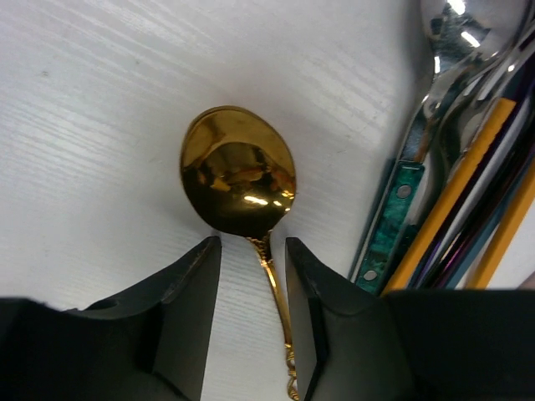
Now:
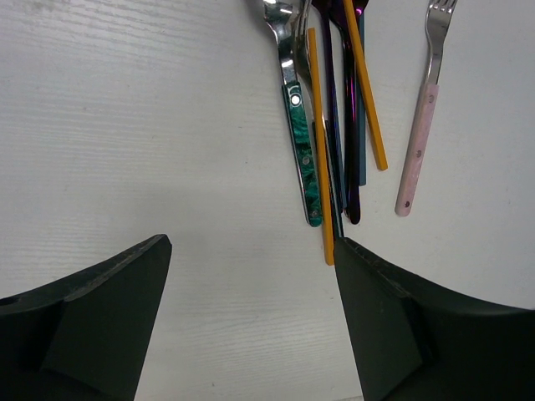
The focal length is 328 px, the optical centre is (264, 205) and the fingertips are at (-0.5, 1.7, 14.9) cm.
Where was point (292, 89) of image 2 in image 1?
[408, 176]
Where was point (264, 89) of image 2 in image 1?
[362, 151]
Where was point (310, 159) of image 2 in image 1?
[376, 276]
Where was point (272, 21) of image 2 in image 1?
[439, 48]
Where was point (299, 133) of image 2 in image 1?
[382, 238]
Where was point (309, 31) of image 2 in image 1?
[502, 101]
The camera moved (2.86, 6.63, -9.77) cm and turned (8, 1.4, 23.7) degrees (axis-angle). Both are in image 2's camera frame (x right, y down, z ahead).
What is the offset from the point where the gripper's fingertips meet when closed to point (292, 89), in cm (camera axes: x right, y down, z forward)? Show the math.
Same point in image 1: (408, 176)
Lens distortion: small
With the camera's turn undone = (408, 176) rotated by (-8, -1.4, -23.7) degrees = (383, 168)
Disparity in x = 383 - 292 = 91 px
Pixels from centre = 383 - 264 = 119 px
Depth = (focal length * move right - pixels from centre * move ahead) / disparity = (328 * 2.86 - 119 * (-9.77)) / 91 = (938.08 - (-1162.63)) / 91 = 2100.71 / 91 = 23.1 cm
Right of the camera = (x - centre x) * depth / focal length = (292 - 264) * 23.1 / 328 = 2.0 cm
Down from the camera = (y - centre y) * depth / focal length = (89 - 205) * 23.1 / 328 = -8.2 cm
From the fingertips = (right, down, depth) - fingertips = (2.0, -8.2, 23.1) - (-0.5, 1.7, 14.9) = (2.5, -9.9, 8.2) cm
If I closed now, would that point be between the fingertips? no
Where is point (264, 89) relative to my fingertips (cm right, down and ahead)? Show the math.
Same point in image 1: (362, 151)
Lens distortion: small
With the camera's turn undone = (362, 151) rotated by (-8, -1.4, -23.7) degrees = (332, 164)
Disparity in y = 164 - 89 = 75 px
Pixels from centre = 164 - 205 = -41 px
Depth = (focal length * move down - pixels from centre * move ahead) / disparity = (328 * 6.63 - (-41) * (-9.77)) / 75 = (2174.64 - 400.57) / 75 = 1774.07 / 75 = 23.7 cm
Right of the camera = (x - centre x) * depth / focal length = (264 - 264) * 23.7 / 328 = 0.0 cm
Down from the camera = (y - centre y) * depth / focal length = (89 - 205) * 23.7 / 328 = -8.4 cm
From the fingertips = (right, down, depth) - fingertips = (0.0, -8.4, 23.7) - (-0.5, 1.7, 14.9) = (0.5, -10.1, 8.8) cm
If I closed now, would that point be between the fingertips? no
